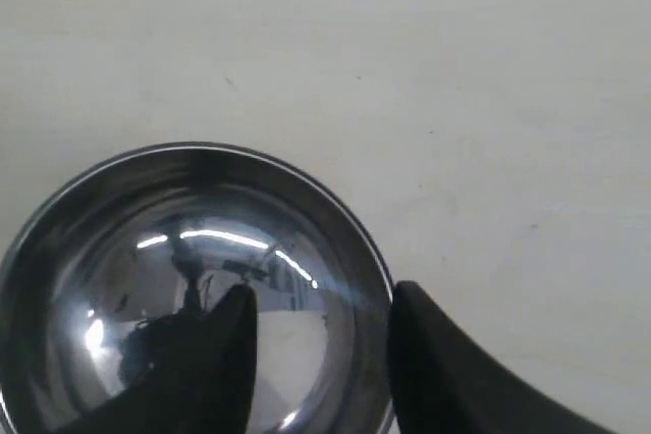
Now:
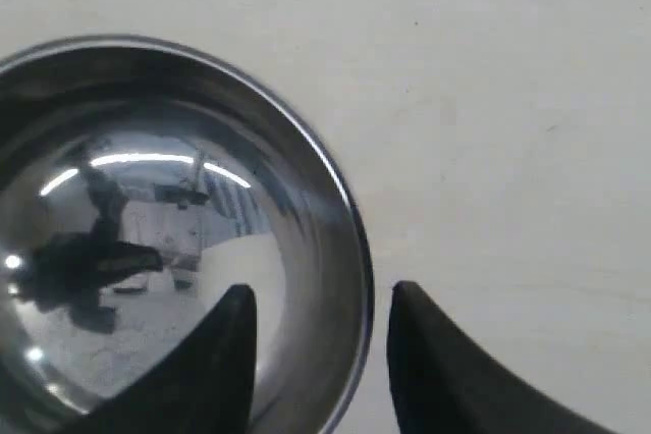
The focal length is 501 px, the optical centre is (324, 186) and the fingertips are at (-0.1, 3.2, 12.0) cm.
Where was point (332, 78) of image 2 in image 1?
[361, 167]
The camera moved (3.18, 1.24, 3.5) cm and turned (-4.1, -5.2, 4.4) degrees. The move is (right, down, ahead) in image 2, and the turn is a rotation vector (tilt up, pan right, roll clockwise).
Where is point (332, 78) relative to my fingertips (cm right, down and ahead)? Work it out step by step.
In image 1: (361, 167)
Lens distortion: small
With the camera's turn undone = (361, 167) rotated by (4.1, 5.2, -4.4) degrees = (404, 126)
Shift in x = 404 - 332 = 72 px
Pixels from centre = 404 - 324 = 80 px
Depth = (focal length × move right - pixels from centre × move ahead) / shift = (501 × 3.18 - 80 × 3.5) / 72 = (1593.18 - 280) / 72 = 1313.18 / 72 = 18.2 cm
Right of the camera = (x - centre x) × depth / focal length = (332 - 324) × 18.2 / 501 = 0.3 cm
Down from the camera = (y - centre y) × depth / focal length = (78 - 186) × 18.2 / 501 = -3.9 cm
From the fingertips = (right, down, depth) - fingertips = (0.3, -3.9, 18.2) - (-0.1, 3.2, 12.0) = (0.4, -7.1, 6.2) cm
Would closing now pinch that exact spot? no
